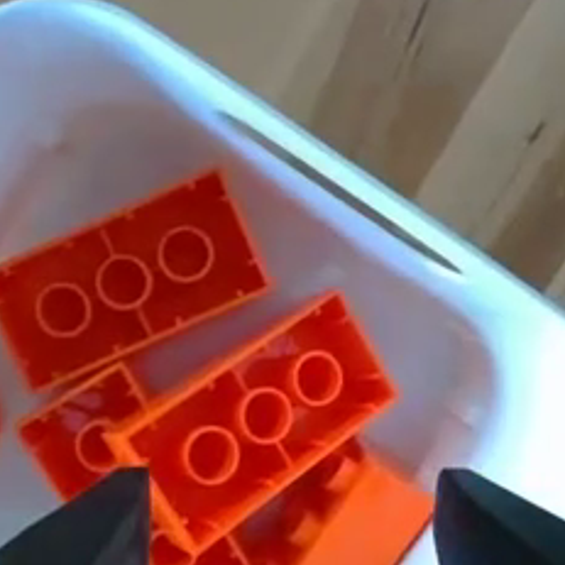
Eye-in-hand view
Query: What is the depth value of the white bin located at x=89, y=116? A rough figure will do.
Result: Roughly 21 cm.
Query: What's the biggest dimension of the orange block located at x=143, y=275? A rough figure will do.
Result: Roughly 6 cm at its longest.
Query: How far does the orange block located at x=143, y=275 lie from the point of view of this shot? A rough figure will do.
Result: Depth: 19 cm.
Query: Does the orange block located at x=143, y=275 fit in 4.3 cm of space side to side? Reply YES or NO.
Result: YES.
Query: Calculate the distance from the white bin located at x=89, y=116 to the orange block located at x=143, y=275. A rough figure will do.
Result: Around 5 cm.
